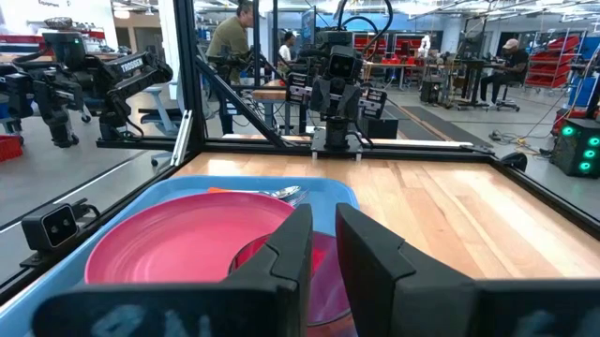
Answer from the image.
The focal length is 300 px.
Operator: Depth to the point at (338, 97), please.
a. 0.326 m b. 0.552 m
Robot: b
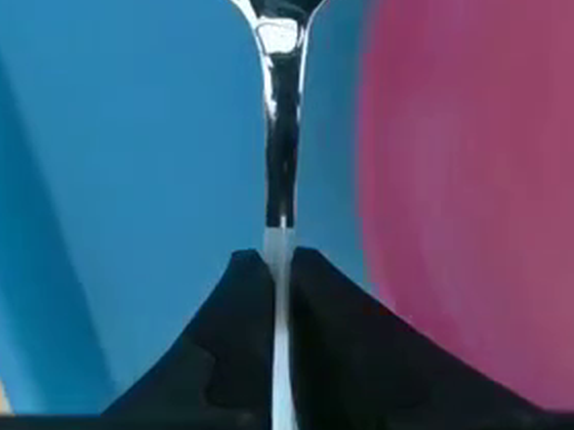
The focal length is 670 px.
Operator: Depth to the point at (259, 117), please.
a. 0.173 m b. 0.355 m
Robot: a
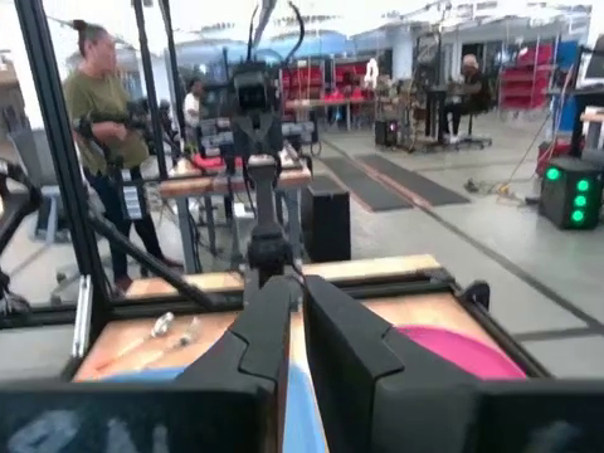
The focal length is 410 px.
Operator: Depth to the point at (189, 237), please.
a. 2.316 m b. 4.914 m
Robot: a
